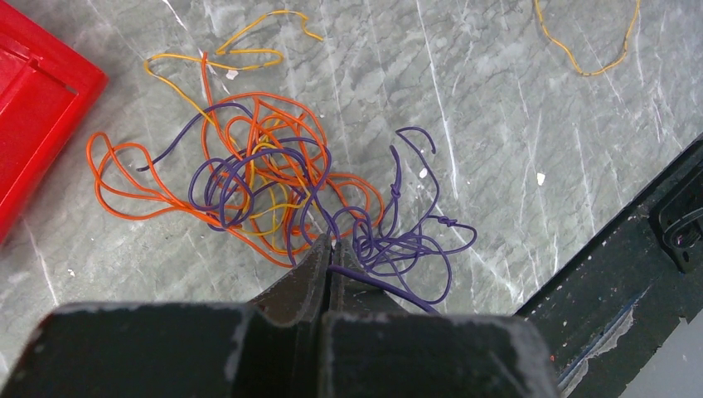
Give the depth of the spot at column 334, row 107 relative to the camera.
23.8 cm

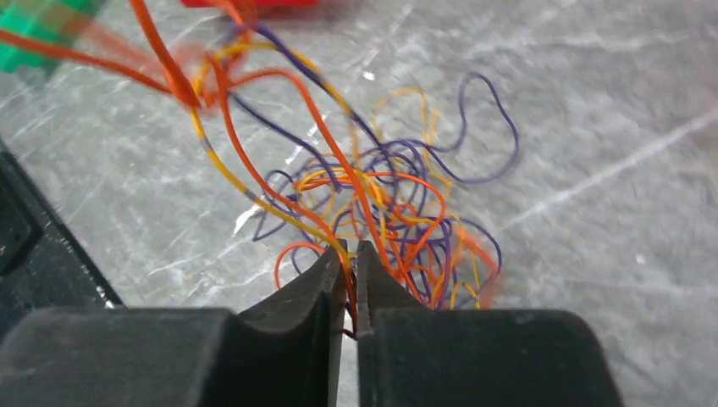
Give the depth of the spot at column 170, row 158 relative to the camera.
30.3 cm

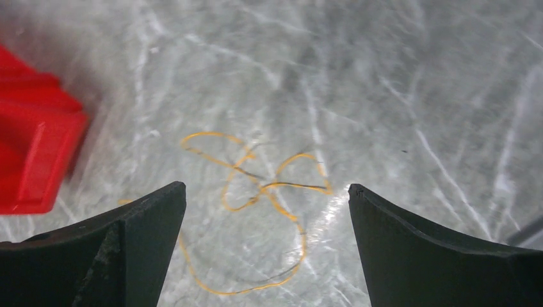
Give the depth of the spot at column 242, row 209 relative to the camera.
25.7 cm

